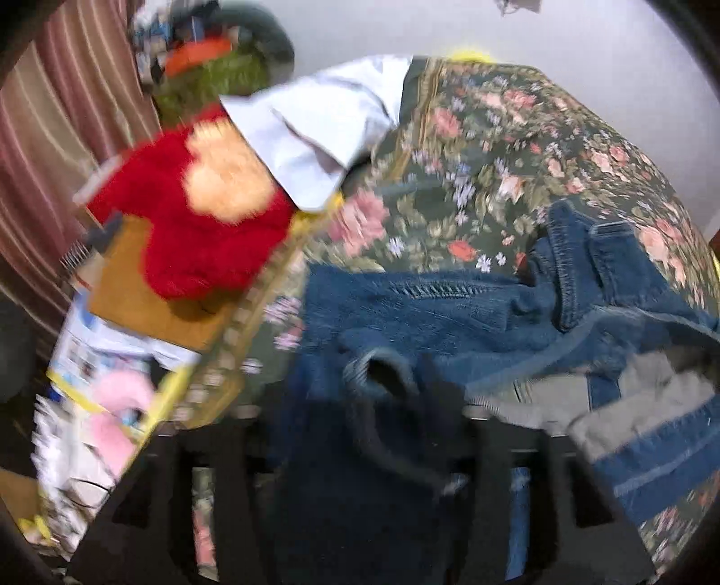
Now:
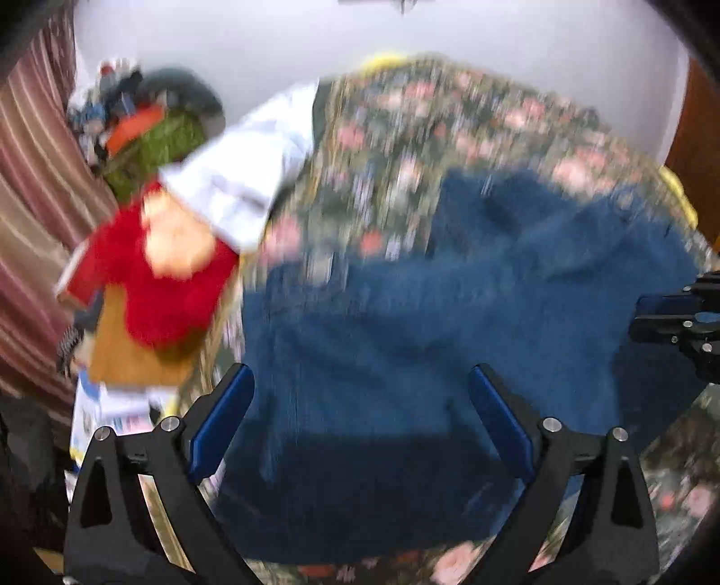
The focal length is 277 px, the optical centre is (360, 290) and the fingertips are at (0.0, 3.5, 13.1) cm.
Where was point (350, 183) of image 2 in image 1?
[443, 171]
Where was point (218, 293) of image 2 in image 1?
[267, 253]
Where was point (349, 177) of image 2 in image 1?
[442, 163]
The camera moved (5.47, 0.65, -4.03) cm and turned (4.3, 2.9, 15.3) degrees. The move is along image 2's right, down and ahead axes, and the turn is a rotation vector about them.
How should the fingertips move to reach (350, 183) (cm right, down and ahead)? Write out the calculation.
Same point in image 1: (443, 171)
Lens distortion: too large to triangulate
Depth ≈ 32.1 cm
Right of the camera ≈ -1.2 cm
Down from the camera ≈ -13.0 cm
From the fingertips = (right, down, depth) - fingertips = (-1.2, -13.0, 32.1) - (0.0, 3.5, 13.1) = (-1.2, -16.5, 19.0) cm
If I closed now, would that point be between the fingertips? no
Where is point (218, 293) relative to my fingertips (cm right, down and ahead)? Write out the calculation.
Same point in image 1: (267, 253)
Lens distortion: too large to triangulate
Depth ≈ 30.0 cm
Right of the camera ≈ -16.9 cm
Down from the camera ≈ 0.4 cm
From the fingertips = (right, down, depth) - fingertips = (-16.9, 0.4, 30.0) - (0.0, 3.5, 13.1) = (-16.9, -3.1, 16.9) cm
If I closed now, would that point be between the fingertips? no
